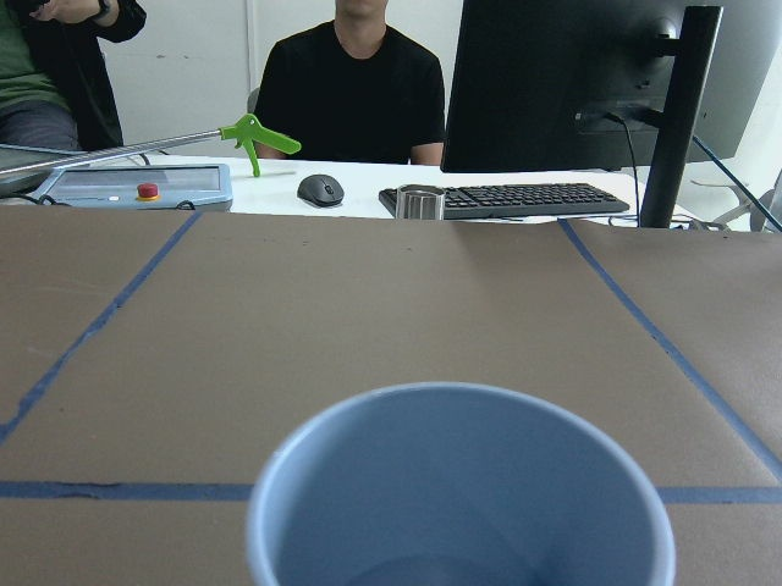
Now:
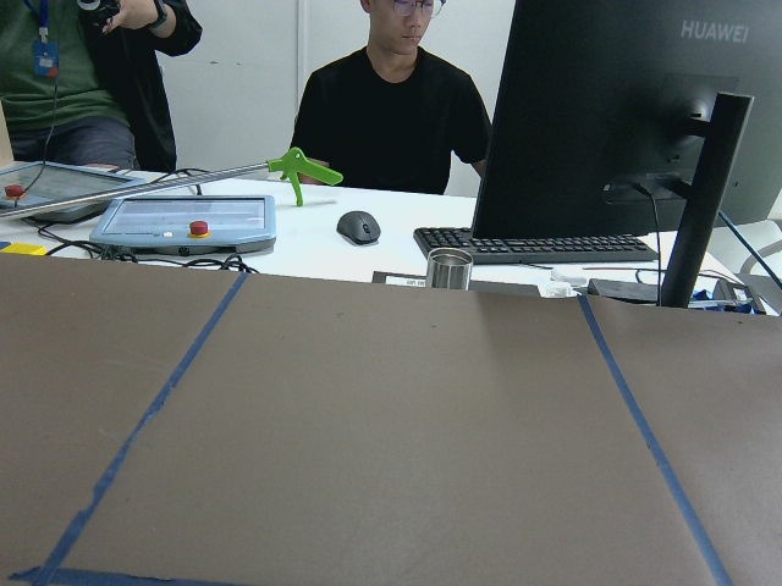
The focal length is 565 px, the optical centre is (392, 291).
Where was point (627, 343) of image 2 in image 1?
[615, 257]
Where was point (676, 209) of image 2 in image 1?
[648, 140]
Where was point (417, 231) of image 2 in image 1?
[382, 192]
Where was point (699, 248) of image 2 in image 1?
[677, 169]
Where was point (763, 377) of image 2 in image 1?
[758, 279]
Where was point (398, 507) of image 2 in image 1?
hidden
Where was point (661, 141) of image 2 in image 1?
[631, 62]
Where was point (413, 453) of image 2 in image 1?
[399, 354]
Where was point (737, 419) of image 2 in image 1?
[740, 313]
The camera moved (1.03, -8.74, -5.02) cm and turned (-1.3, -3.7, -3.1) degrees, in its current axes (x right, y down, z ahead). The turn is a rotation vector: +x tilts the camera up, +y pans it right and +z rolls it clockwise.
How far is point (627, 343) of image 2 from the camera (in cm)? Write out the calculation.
In image 1: (615, 257)
Lens distortion: small
With the camera's turn undone = (615, 257) rotated by (1.3, 3.7, 3.1) degrees = (661, 256)
Disparity in y = 256 - 343 = -87 px
Pixels from centre = 256 - 291 = -35 px
Depth = (focal length · move down - pixels from centre · move ahead) / disparity = (565 · (-8.74) - (-35) · (-5.02)) / (-87) = (-4938.1 - 175.7) / (-87) = -5113.8 / (-87) = 58.8 cm
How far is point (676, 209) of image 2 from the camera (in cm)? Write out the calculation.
In image 1: (648, 140)
Lens distortion: small
With the camera's turn undone = (648, 140) rotated by (1.3, 3.7, 3.1) degrees = (704, 137)
Disparity in y = 137 - 209 = -72 px
Pixels from centre = 137 - 291 = -154 px
Depth = (focal length · move down - pixels from centre · move ahead) / disparity = (565 · (-8.74) - (-154) · (-5.02)) / (-72) = (-4938.1 - 773.08) / (-72) = -5711.18 / (-72) = 79.3 cm
